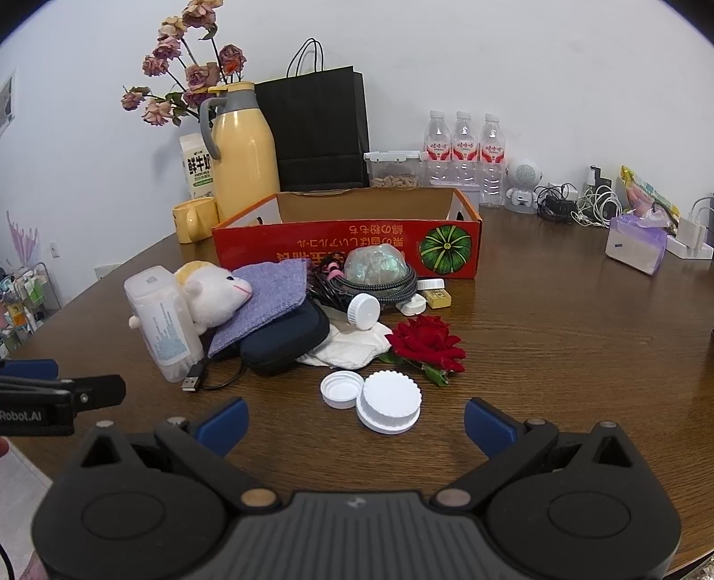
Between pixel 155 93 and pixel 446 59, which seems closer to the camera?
pixel 446 59

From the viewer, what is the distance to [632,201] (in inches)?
21.99

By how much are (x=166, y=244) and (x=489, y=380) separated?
685 millimetres

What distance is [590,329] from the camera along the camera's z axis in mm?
274

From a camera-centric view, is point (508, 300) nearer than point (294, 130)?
Yes

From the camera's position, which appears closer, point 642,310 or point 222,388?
point 222,388

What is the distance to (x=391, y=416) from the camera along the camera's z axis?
189 millimetres

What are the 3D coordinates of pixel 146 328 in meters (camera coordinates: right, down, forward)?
(-0.165, 0.004, 0.222)

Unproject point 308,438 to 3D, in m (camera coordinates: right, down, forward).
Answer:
(-0.032, 0.074, 0.201)

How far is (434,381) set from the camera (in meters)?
0.229

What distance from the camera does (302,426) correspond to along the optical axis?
0.689ft

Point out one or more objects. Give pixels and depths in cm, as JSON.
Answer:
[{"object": "purple cloth", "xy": [272, 299], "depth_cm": 26.5}, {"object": "translucent cotton-swab box", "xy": [161, 321], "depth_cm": 22.3}, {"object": "plush toy", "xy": [214, 290], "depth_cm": 26.3}, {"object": "dark pouch", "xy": [286, 339], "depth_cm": 24.1}, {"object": "red cardboard box", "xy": [320, 236], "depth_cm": 37.2}, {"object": "tissue pack", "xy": [636, 246], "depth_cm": 38.1}]

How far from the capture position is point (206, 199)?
640 millimetres

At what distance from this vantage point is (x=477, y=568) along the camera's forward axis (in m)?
0.038

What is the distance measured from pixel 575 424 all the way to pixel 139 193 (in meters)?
1.271

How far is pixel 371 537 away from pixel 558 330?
30.2cm

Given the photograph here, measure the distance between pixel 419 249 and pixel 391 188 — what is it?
232 mm

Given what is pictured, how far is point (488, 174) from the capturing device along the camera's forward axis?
0.662 m
